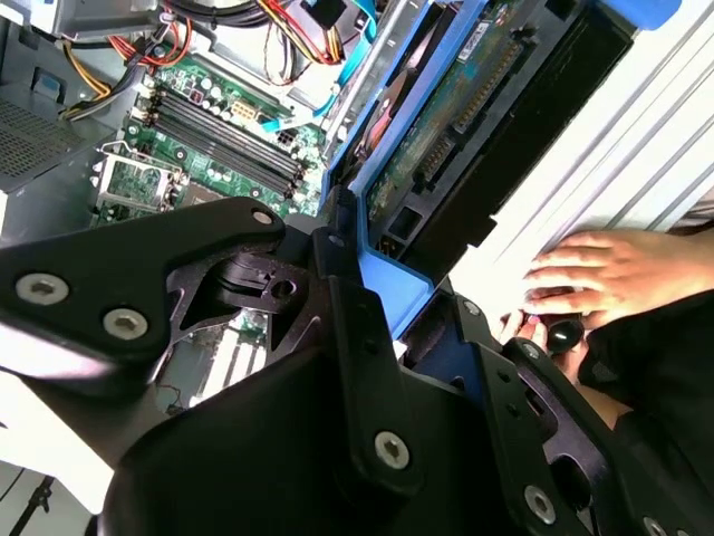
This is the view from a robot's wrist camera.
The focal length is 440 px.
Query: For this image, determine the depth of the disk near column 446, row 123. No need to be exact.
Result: 124mm
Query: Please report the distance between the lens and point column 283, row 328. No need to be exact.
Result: 112mm
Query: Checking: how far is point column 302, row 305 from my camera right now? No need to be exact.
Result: 113mm
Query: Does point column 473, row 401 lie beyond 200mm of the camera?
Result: no
